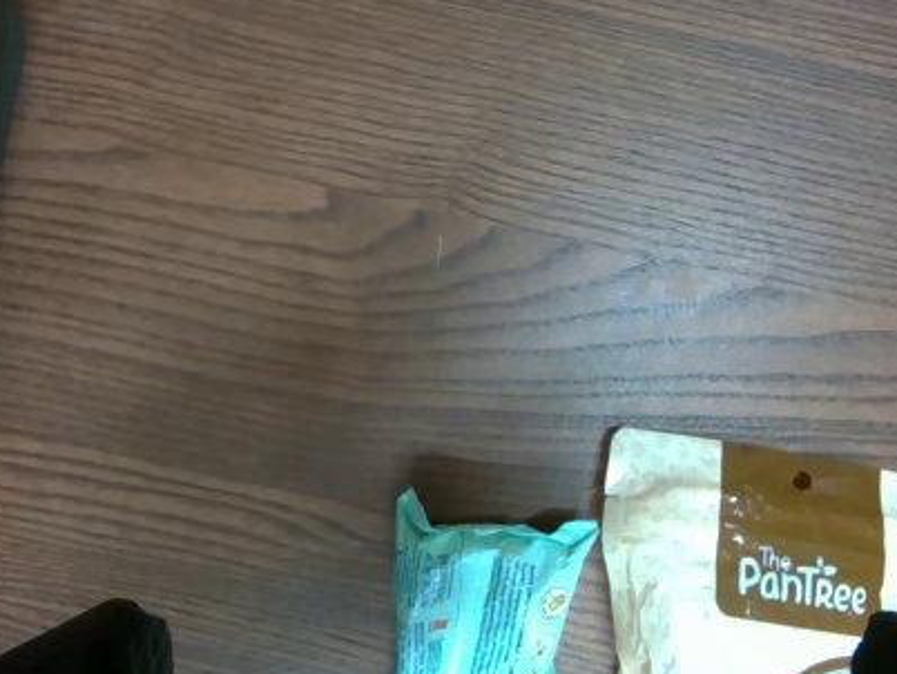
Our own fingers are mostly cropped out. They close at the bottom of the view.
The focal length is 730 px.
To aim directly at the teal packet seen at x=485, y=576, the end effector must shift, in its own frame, down.
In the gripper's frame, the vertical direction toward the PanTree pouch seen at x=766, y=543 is down.
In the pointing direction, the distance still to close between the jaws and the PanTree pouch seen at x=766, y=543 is 15.0 cm.
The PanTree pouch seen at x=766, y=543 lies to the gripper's right.
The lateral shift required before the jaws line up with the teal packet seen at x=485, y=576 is 0.7 cm to the left.
